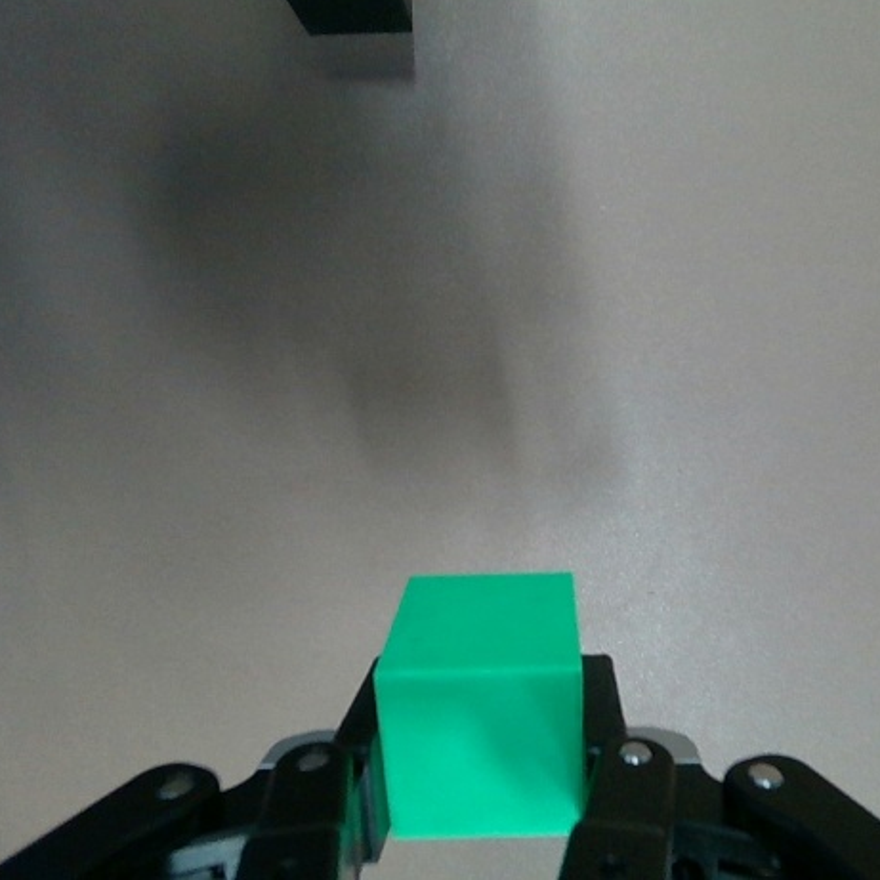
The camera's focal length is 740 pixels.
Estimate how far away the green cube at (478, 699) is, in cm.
13.8
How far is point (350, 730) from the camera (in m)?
0.13
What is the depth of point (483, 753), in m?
0.13
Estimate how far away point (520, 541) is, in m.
0.26
